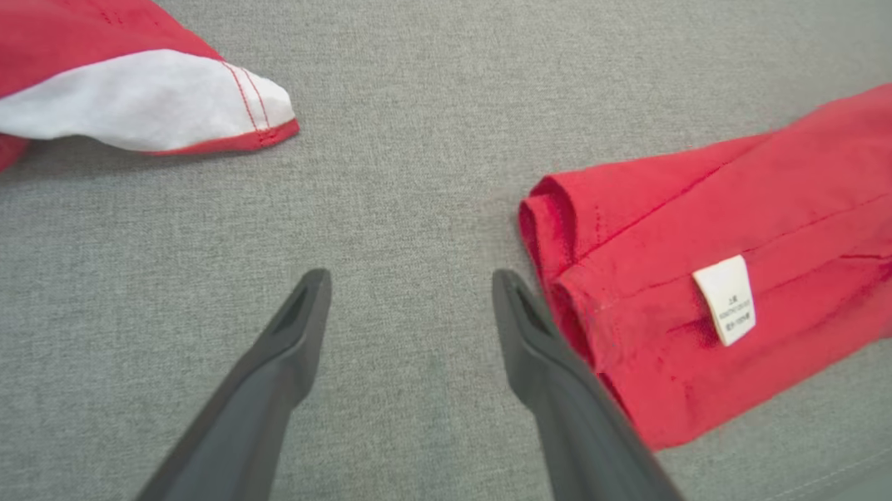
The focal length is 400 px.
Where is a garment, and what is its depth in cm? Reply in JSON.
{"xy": [804, 197], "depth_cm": 17.9}
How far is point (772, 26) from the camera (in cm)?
27.0
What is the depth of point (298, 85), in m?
0.19
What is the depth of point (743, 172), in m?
0.18
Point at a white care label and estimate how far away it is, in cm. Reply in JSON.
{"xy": [722, 280], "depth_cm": 16.2}
